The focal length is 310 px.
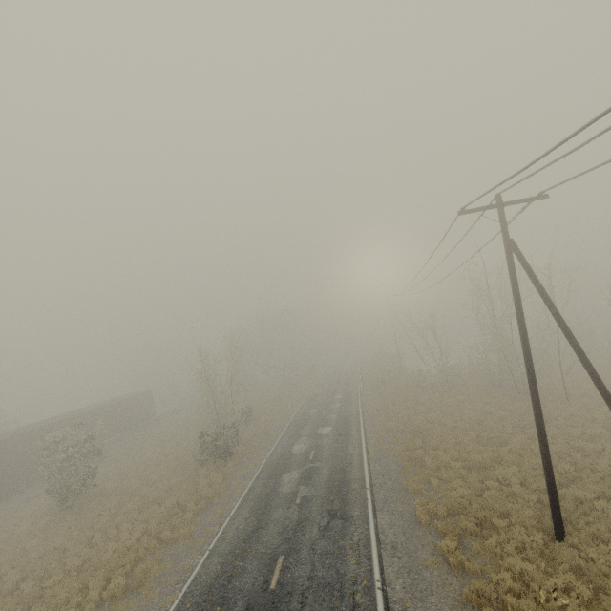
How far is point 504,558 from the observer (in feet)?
32.9

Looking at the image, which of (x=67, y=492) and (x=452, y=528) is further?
(x=67, y=492)

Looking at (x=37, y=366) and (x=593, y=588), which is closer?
(x=593, y=588)

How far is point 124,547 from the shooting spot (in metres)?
15.3

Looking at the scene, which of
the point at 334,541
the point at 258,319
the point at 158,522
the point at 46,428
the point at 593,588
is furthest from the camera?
the point at 258,319

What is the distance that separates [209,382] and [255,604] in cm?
1738

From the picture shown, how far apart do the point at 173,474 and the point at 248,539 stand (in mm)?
12452

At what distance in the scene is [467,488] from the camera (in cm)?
1402

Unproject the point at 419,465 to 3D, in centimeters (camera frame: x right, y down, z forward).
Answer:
(650, 911, 1741)

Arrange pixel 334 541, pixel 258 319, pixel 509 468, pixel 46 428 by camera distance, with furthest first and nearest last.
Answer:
pixel 258 319, pixel 46 428, pixel 509 468, pixel 334 541

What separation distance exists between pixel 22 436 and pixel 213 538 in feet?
72.2

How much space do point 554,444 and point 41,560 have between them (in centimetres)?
2689

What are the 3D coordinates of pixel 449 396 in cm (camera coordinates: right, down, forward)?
(1361, 864, 2894)

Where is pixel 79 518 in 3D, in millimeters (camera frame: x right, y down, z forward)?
(-13973, 13205, 18906)

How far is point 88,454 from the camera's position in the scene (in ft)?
68.8

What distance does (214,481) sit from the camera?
2058 centimetres

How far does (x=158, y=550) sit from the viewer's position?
14539mm

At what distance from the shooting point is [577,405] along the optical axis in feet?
68.4

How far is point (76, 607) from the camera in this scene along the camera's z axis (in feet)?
39.5

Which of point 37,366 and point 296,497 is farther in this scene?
point 37,366

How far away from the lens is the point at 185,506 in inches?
706
